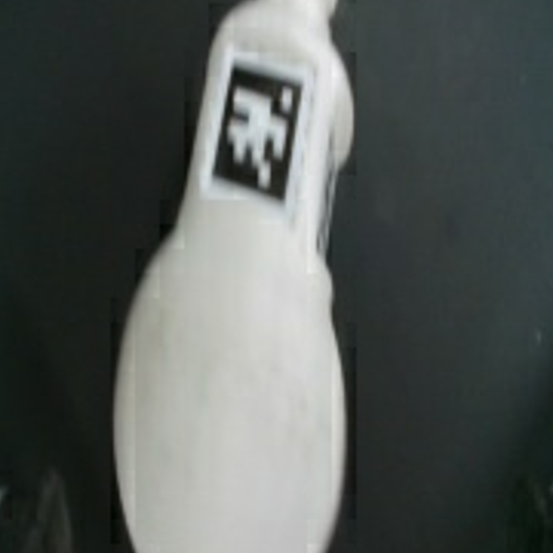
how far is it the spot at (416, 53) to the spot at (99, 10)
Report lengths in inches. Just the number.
4.4

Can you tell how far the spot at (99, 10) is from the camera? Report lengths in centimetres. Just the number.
16.2

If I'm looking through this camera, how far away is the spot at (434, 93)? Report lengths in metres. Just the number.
0.178

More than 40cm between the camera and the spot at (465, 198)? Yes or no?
no

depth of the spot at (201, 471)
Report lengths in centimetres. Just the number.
10.2

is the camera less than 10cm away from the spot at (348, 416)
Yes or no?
no

